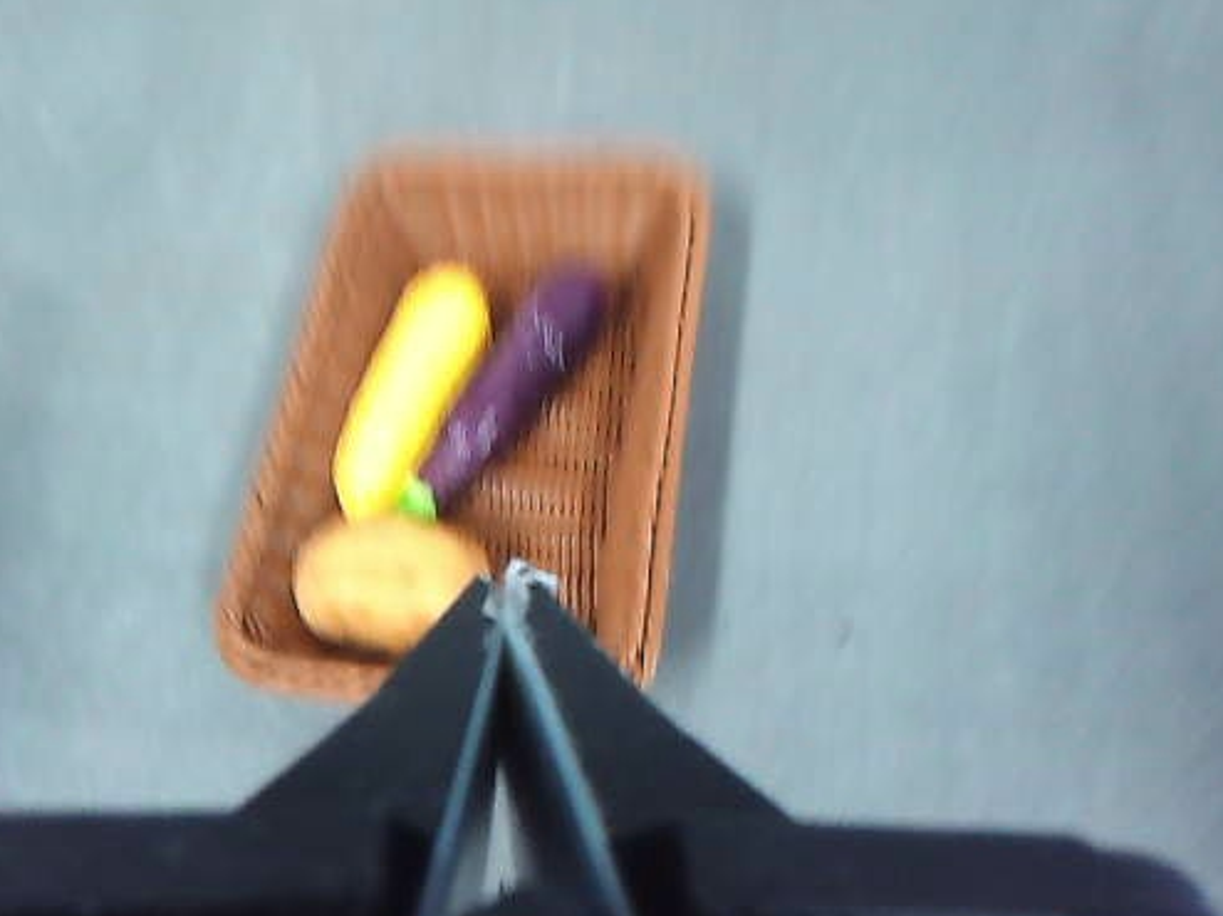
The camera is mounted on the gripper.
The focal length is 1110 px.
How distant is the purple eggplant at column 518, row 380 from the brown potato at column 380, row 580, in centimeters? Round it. 12 cm
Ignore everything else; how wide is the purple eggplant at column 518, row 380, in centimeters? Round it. 3 cm
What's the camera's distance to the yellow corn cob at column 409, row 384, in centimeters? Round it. 54 cm
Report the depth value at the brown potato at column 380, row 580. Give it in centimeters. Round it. 47 cm
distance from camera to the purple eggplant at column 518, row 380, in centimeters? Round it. 53 cm
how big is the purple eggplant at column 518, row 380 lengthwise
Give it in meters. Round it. 0.14 m
